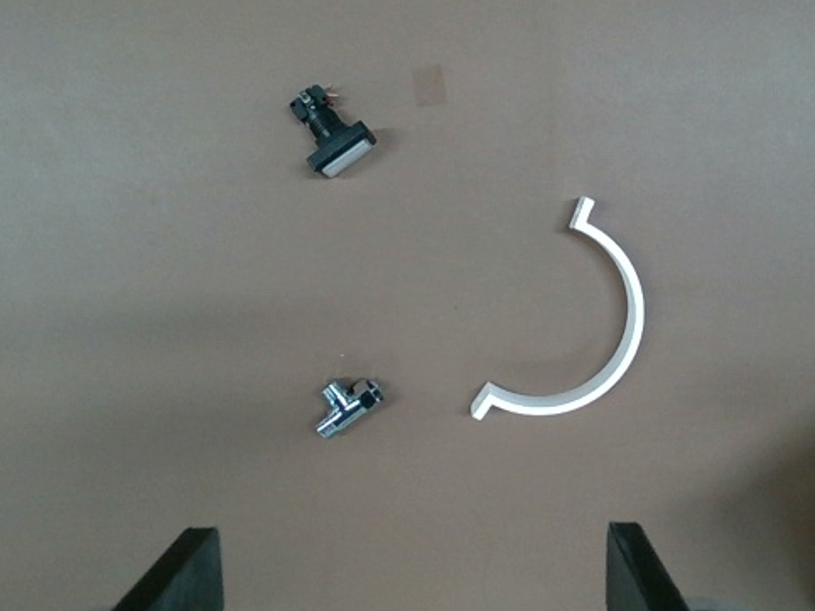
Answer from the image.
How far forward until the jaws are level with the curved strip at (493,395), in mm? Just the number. 357
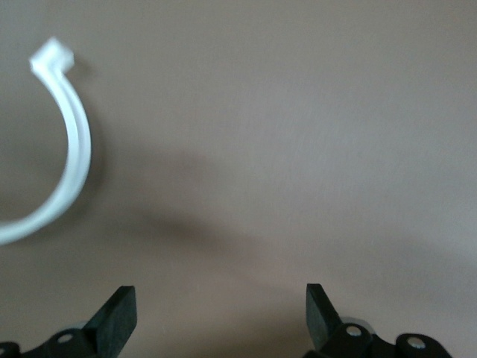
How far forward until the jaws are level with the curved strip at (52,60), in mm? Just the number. 68
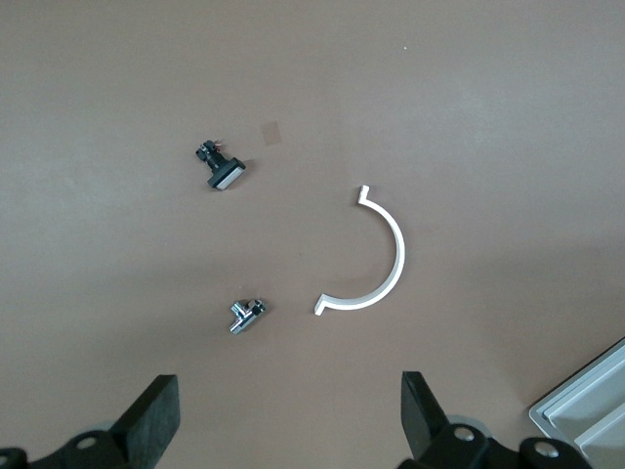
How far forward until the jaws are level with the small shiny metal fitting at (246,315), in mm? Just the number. 371
